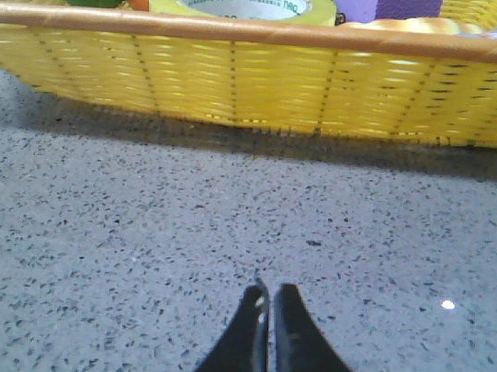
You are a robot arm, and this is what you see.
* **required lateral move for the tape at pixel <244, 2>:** left
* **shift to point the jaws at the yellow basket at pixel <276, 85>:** 0 cm right / 4 cm up
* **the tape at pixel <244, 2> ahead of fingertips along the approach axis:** 24 cm
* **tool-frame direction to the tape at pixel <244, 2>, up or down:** up
